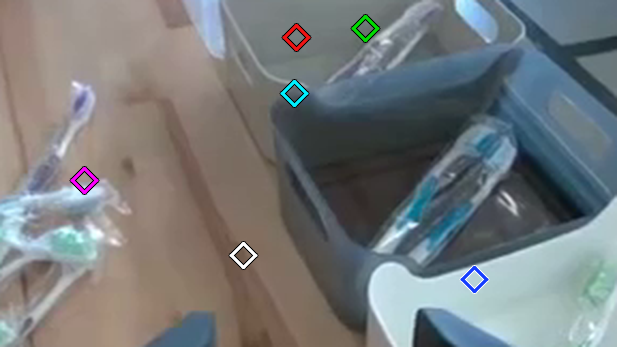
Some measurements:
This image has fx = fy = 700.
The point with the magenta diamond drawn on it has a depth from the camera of 18.9 in.
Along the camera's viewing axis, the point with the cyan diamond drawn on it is 16.9 in out.
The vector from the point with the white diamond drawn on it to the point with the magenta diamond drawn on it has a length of 5.1 in.
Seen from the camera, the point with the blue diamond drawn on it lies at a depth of 15.0 in.
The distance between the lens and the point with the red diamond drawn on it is 22.4 in.
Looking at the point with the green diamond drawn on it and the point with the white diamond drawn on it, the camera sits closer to the point with the white diamond drawn on it.
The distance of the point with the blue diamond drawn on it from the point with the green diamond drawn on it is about 10.9 in.
